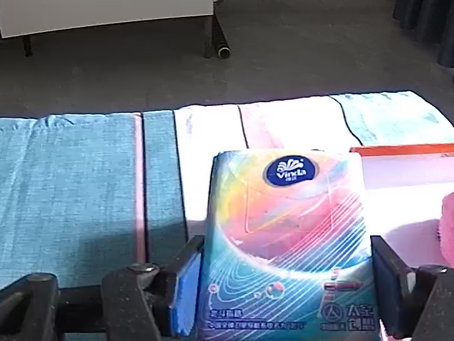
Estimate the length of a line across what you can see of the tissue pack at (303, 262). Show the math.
Physical span ≈ 4.7 cm
Edges: (203, 262), (371, 262)
Span in pixels = 371 - 203 = 168 px
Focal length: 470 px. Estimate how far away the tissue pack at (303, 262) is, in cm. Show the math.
Depth = focal length * physical span / span in pixels = 470 * 4.7 / 168 = 13.1 cm
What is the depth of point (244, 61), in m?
1.42
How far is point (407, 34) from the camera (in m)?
1.65
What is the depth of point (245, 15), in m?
1.66
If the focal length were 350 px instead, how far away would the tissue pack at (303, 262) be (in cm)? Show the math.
Depth = focal length * physical span / span in pixels = 350 * 4.7 / 168 = 9.8 cm
